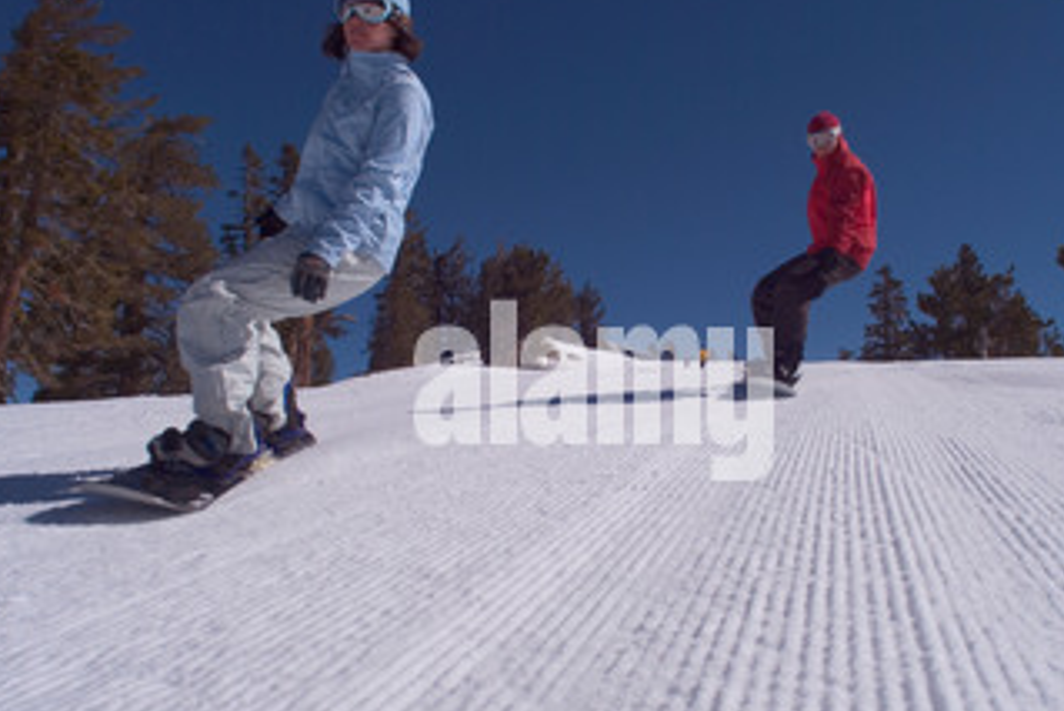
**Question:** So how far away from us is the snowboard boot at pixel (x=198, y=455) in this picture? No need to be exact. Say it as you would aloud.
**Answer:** two hundred nineteen centimetres

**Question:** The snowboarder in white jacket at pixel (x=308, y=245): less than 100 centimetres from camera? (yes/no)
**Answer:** no

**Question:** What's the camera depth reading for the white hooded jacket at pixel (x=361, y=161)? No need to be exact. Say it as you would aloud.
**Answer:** two hundred fifty-one centimetres

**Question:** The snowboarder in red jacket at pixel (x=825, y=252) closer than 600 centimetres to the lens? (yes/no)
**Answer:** yes

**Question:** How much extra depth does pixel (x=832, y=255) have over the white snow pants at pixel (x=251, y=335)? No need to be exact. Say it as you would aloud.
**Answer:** two hundred ten centimetres

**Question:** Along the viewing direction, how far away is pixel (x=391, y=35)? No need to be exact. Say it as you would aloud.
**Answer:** two hundred fifty-two centimetres

